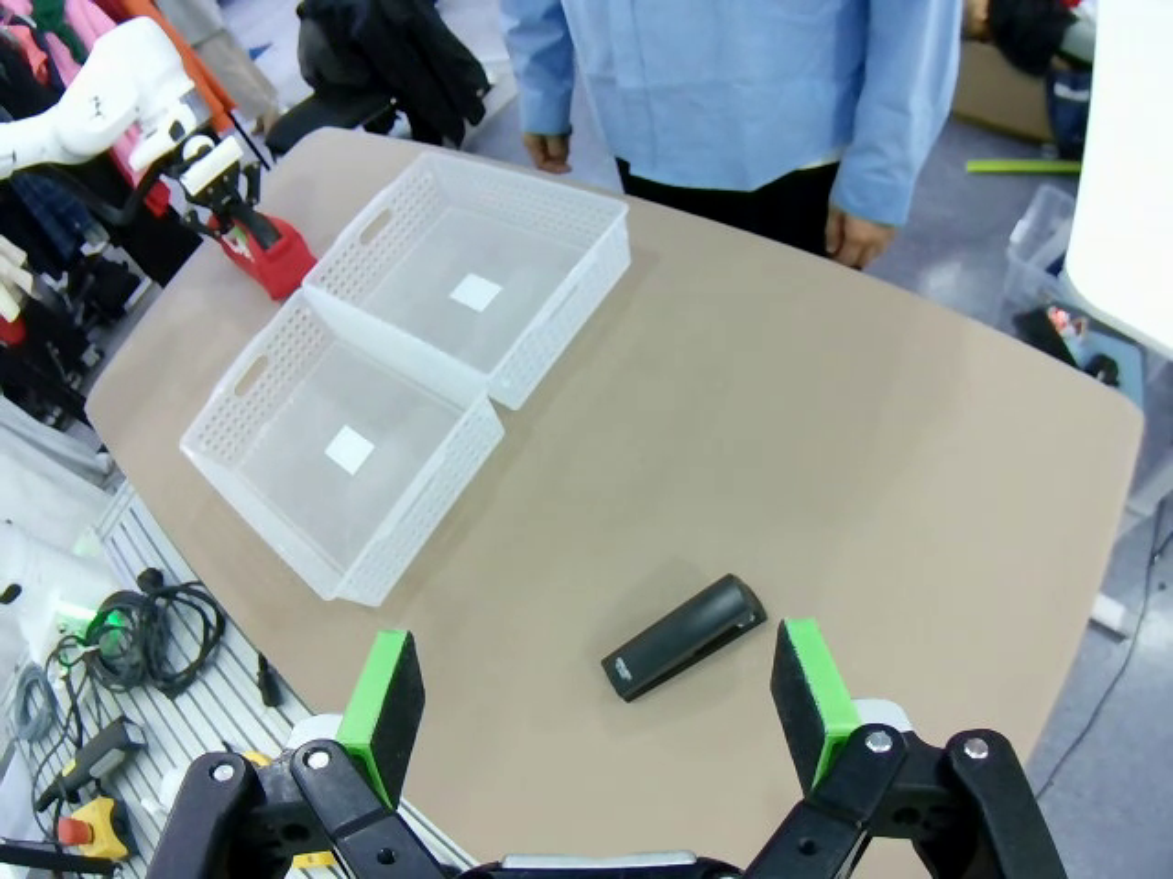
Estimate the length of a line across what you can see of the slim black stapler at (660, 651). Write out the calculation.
Actual size: about 11.6 cm
Opposite edges: (610, 684), (754, 592)
Size in the image = sqrt((754 - 610)^2 + (684 - 592)^2) = 171 px
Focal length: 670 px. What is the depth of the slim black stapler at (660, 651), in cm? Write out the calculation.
Depth = focal length * actual size / size in the image = 670 * 11.6 / 171 = 45.5 cm
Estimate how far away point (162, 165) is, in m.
0.618
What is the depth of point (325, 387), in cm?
67.2
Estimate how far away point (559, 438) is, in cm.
57.4
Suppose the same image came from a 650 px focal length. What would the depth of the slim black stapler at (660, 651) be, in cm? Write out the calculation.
Depth = focal length * actual size / size in the image = 650 * 11.6 / 171 = 44.1 cm
